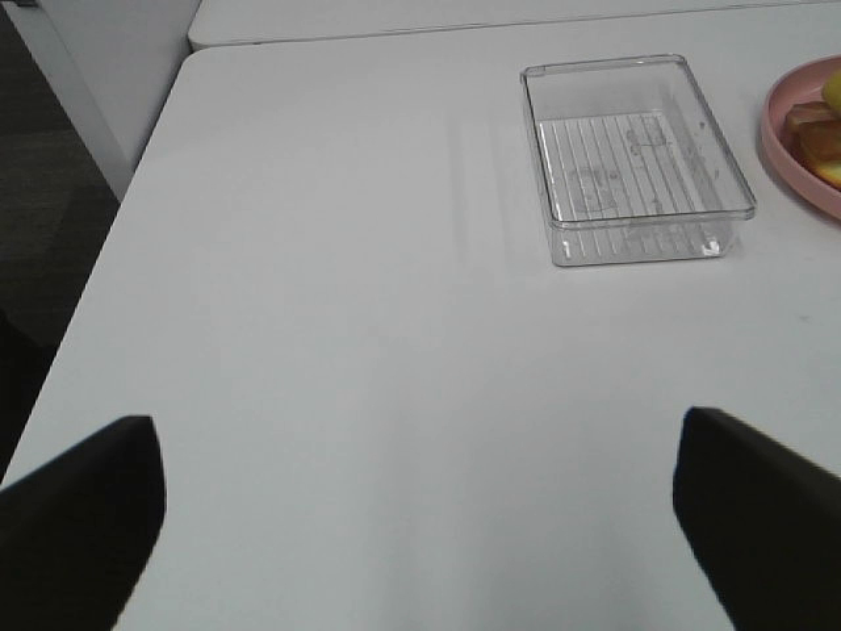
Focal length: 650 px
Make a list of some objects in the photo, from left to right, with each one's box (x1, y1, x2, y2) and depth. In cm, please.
- clear plastic container: [520, 55, 756, 267]; 53.3 cm
- pink plate: [761, 55, 841, 220]; 55.2 cm
- yellow fruit: [821, 70, 841, 114]; 48.8 cm

